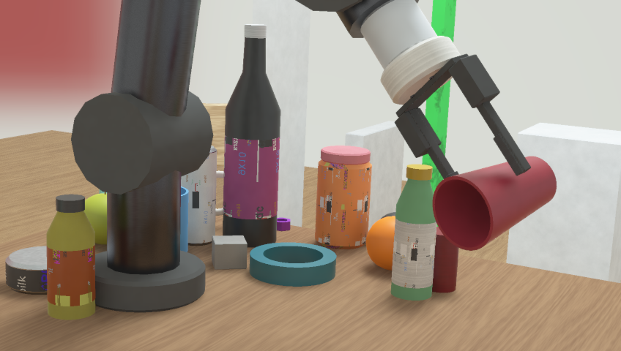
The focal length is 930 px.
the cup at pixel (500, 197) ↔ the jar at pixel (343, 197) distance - 45.8 centimeters
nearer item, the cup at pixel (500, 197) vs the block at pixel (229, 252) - the cup
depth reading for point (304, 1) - 90.3 centimeters
